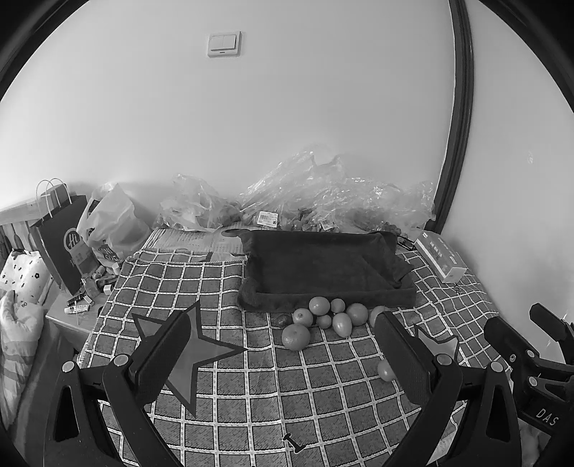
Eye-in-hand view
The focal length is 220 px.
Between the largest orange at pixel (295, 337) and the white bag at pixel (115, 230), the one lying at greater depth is the white bag.
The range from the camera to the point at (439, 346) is 29.9 cm.
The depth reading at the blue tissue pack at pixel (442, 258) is 44.7 cm.
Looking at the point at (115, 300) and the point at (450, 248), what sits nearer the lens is the point at (115, 300).
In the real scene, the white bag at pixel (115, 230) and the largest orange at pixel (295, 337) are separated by 55.1 cm, point to point.
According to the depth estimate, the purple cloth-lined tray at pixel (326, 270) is 45.9 cm from the camera.
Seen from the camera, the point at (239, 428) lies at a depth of 19.5 cm.
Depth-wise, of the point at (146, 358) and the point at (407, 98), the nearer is the point at (146, 358).
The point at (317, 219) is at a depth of 56.4 cm.
